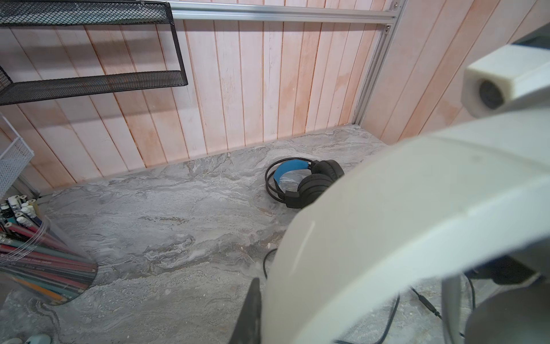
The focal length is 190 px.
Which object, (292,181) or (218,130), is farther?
(218,130)

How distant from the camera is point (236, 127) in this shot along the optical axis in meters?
0.706

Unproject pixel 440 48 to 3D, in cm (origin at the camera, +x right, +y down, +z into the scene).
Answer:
(54.4, -38.1, 61.2)

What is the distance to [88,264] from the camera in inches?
14.67

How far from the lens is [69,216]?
47.7 centimetres

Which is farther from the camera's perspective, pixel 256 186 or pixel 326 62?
pixel 326 62

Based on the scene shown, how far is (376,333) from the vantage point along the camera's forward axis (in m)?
0.339

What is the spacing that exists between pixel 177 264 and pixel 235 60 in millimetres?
538

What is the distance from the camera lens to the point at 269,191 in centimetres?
55.1

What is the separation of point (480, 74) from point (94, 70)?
671 mm

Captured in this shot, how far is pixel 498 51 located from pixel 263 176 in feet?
1.731

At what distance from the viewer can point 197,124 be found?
638mm

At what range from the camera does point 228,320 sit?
1.126ft

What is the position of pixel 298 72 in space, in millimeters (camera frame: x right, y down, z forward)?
(104, -350, 687)

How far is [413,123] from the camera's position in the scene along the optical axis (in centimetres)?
73.0

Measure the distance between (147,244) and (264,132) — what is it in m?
0.519

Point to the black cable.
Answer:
(263, 264)

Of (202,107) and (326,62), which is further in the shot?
(326,62)
